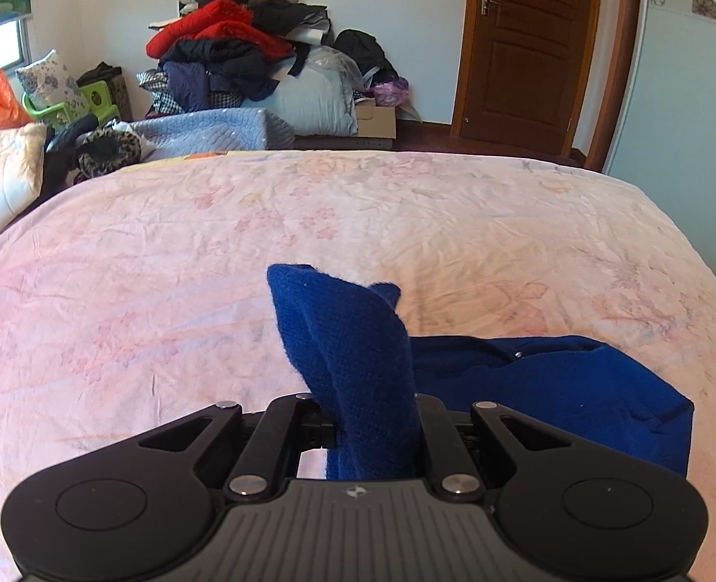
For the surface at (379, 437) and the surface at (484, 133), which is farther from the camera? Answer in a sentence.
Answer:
Between the surface at (379, 437) and the surface at (484, 133), the greater distance from the camera belongs to the surface at (484, 133).
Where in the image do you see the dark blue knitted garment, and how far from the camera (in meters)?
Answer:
(551, 385), 0.258 metres
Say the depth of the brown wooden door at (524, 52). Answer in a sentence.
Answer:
The brown wooden door at (524, 52) lies at roughly 1.735 metres from the camera.
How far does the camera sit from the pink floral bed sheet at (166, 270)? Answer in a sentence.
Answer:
The camera depth at the pink floral bed sheet at (166, 270) is 0.356 metres.
